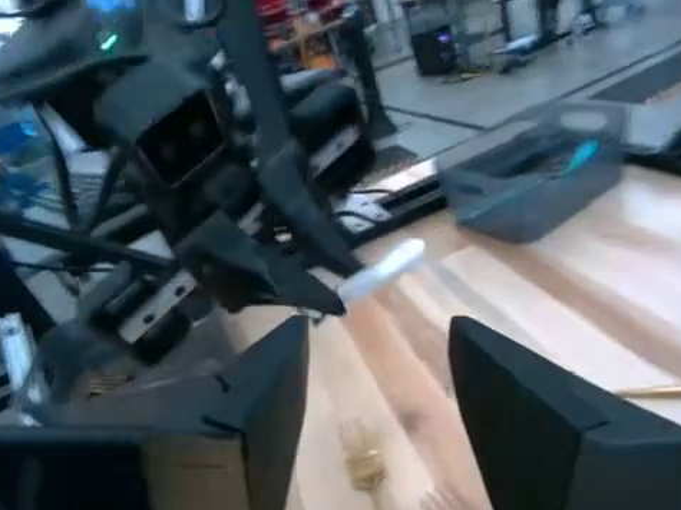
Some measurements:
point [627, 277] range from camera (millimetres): 414
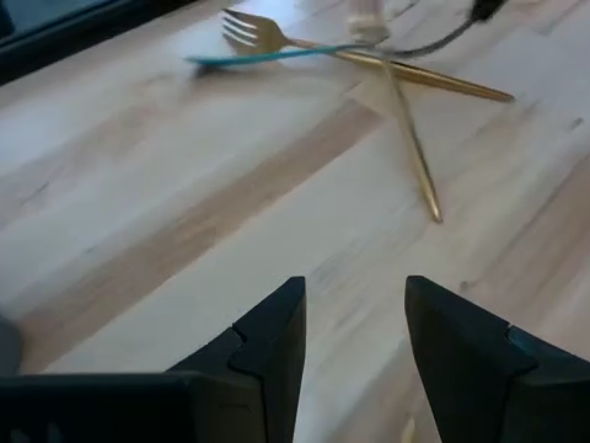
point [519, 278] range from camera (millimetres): 168
